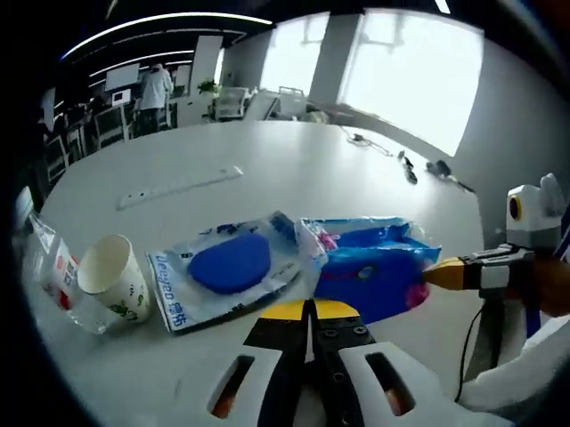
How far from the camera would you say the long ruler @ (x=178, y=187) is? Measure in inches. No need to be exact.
13 inches
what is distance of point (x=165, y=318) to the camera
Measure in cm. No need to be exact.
13 centimetres
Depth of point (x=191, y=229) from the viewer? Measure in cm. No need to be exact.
25 centimetres
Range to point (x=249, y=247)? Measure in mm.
240 millimetres
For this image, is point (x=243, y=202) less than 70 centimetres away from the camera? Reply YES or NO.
YES
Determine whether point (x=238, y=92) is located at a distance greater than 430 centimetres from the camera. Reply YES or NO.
NO
